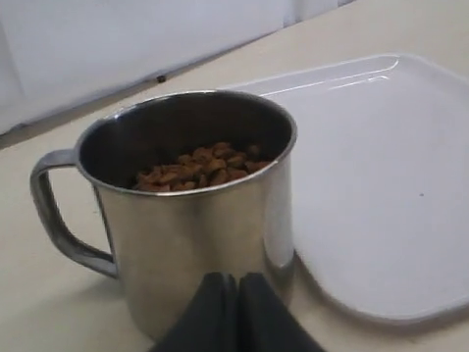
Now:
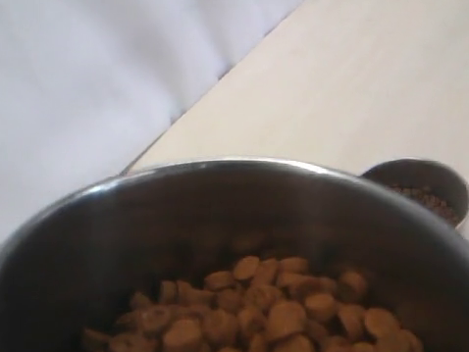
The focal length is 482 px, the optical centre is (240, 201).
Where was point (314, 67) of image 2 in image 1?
[453, 9]
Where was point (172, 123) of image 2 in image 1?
[284, 26]
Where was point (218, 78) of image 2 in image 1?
[337, 7]
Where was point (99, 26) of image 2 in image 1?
out of view
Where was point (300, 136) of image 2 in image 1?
[450, 47]
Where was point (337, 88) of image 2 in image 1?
out of view
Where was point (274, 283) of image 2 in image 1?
moved
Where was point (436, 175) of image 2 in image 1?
out of view
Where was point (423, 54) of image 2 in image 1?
out of view
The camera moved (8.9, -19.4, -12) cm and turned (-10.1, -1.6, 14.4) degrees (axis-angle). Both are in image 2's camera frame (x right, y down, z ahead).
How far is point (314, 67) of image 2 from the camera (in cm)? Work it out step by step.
In image 1: (453, 9)
Lens distortion: small
Without the rotation = (453, 9) rotated by (10.1, 1.6, -14.4) degrees = (420, -157)
Disparity in y = -157 − 67 = -224 px
Pixels from centre = -157 − 201 = -358 px
Depth = (focal length × move down − pixels from centre × move ahead) / disparity = (482 × (-19.4) − (-358) × (-12)) / (-224) = (-9350.8 − 4296) / (-224) = -13646.8 / (-224) = 60.9 cm
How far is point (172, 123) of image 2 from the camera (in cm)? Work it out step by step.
In image 1: (284, 26)
Lens distortion: small
Without the rotation = (284, 26) rotated by (10.1, 1.6, -14.4) degrees = (242, -85)
Disparity in y = -85 − 123 = -208 px
Pixels from centre = -85 − 201 = -286 px
Depth = (focal length × move down − pixels from centre × move ahead) / disparity = (482 × (-19.4) − (-286) × (-12)) / (-208) = (-9350.8 − 3432) / (-208) = -12782.8 / (-208) = 61.5 cm
